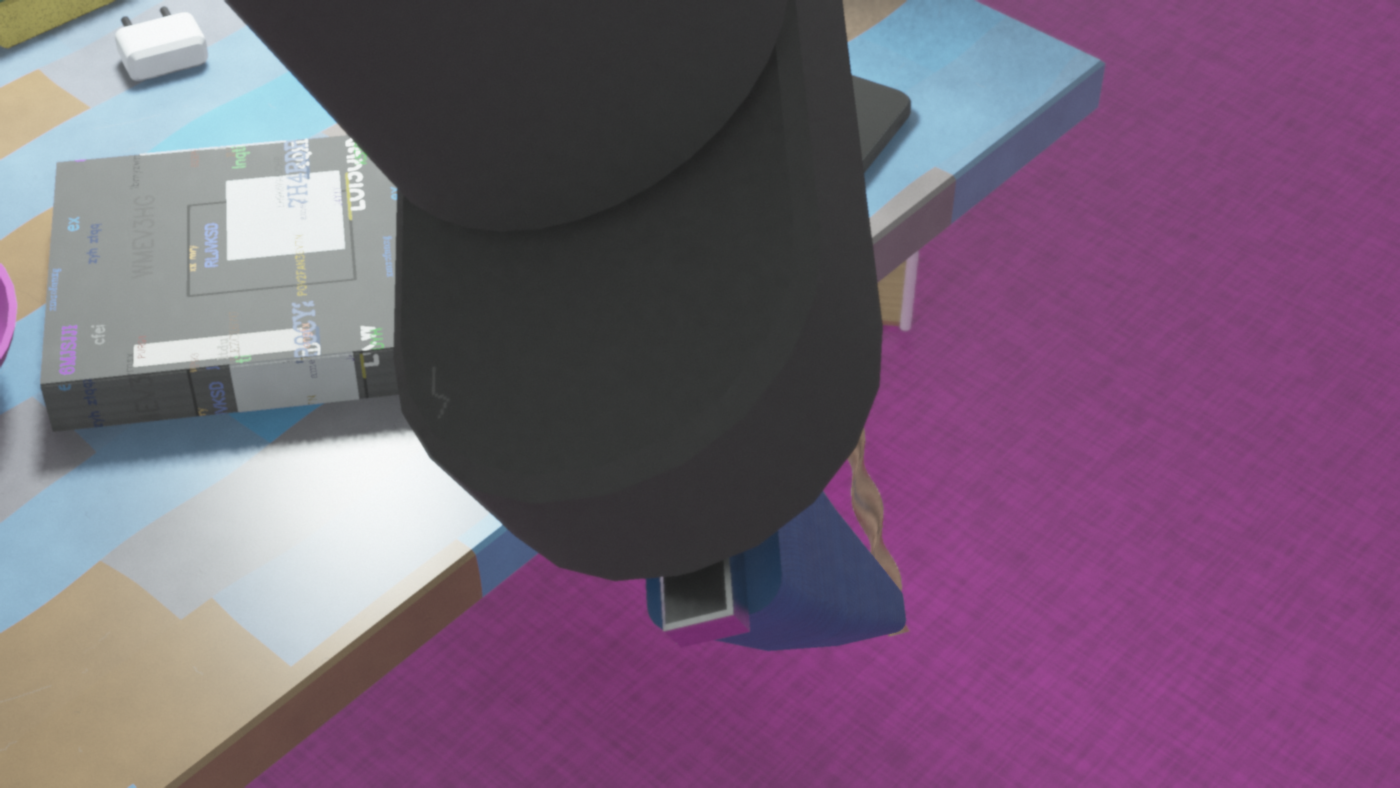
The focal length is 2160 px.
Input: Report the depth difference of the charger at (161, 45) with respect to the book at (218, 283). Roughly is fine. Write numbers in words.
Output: Thirteen centimetres.
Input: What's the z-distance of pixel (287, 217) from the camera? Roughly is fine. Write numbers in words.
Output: Ninety centimetres.
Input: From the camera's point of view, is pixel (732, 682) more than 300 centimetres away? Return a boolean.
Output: False
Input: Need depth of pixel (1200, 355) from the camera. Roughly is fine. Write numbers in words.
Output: Two hundred twenty-six centimetres.
